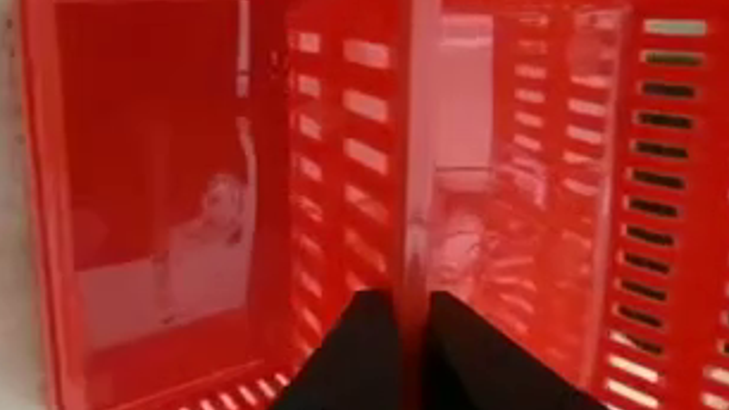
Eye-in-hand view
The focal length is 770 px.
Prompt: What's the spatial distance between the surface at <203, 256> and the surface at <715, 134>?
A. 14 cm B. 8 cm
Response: A

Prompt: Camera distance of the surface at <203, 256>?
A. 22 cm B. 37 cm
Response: A

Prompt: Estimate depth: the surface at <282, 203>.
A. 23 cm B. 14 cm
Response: A

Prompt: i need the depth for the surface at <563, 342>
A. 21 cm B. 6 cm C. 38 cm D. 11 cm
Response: A

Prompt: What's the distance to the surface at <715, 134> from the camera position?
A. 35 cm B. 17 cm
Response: B

